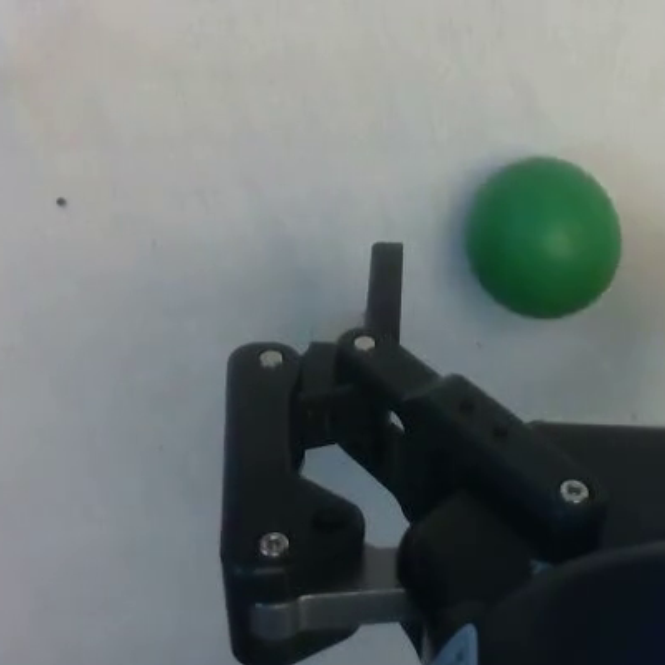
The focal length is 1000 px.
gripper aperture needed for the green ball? Approximately 4.1 cm
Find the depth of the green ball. Approximately 25.9 cm
